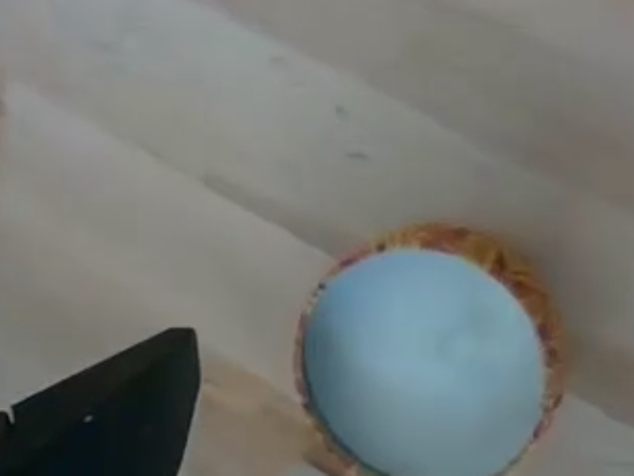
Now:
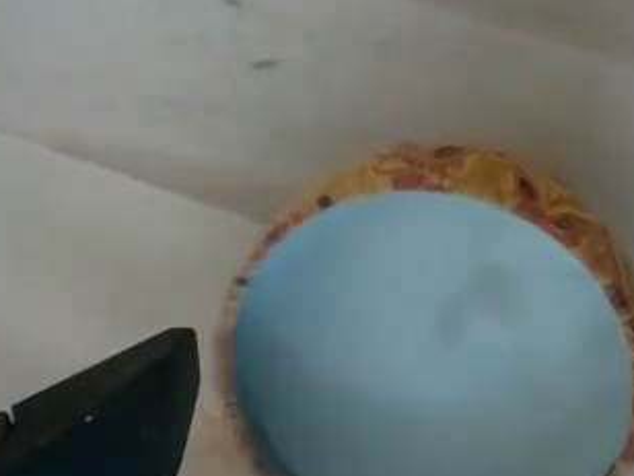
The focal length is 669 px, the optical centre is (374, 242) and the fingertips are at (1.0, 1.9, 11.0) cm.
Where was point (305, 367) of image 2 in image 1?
[350, 349]
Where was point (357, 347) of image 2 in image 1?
[385, 342]
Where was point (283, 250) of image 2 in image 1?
[349, 273]
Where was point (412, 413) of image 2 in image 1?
[410, 390]
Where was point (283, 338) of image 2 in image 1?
[335, 331]
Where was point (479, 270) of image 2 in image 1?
[466, 308]
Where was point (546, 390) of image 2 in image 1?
[493, 387]
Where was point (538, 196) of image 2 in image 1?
[506, 267]
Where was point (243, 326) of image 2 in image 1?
[315, 315]
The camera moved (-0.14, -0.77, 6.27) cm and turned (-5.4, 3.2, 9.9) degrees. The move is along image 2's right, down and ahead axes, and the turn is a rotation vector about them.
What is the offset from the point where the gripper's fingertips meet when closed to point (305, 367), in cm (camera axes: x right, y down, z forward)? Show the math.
In image 1: (350, 349)
Lens distortion: small
With the camera's turn undone = (350, 349) rotated by (5.4, -3.2, -9.9) degrees = (326, 291)
Shift in y = 291 - 367 = -76 px
Pixels from centre = 291 - 242 = 49 px
Depth = (focal length * move down - pixels from centre * move ahead) / shift = (669 * (-0.77) - 49 * 6.27) / (-76) = (-515.13 - 307.23) / (-76) = -822.36 / (-76) = 10.8 cm
Right of the camera = (x - centre x) * depth / focal length = (305 - 374) * 10.8 / 669 = -1.1 cm
Down from the camera = (y - centre y) * depth / focal length = (367 - 242) * 10.8 / 669 = 2.0 cm
From the fingertips = (right, down, depth) - fingertips = (-1.1, 2.0, 10.8) - (1.0, 1.9, 11.0) = (-2.1, 0.1, -0.2) cm
Would closing now pinch that exact spot? maybe
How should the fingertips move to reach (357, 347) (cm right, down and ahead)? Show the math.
In image 1: (385, 342)
Lens distortion: small
With the camera's turn undone = (385, 342) rotated by (5.4, -3.2, -9.9) degrees = (359, 278)
Shift in y = 278 - 347 = -69 px
Pixels from centre = 278 - 242 = 36 px
Depth = (focal length * move down - pixels from centre * move ahead) / shift = (669 * (-0.77) - 36 * 6.27) / (-69) = (-515.13 - 225.72) / (-69) = -740.85 / (-69) = 10.7 cm
Right of the camera = (x - centre x) * depth / focal length = (357 - 374) * 10.7 / 669 = -0.3 cm
Down from the camera = (y - centre y) * depth / focal length = (347 - 242) * 10.7 / 669 = 1.7 cm
From the fingertips = (right, down, depth) - fingertips = (-0.3, 1.7, 10.7) - (1.0, 1.9, 11.0) = (-1.3, -0.2, -0.3) cm
Would closing now pinch that exact spot? yes
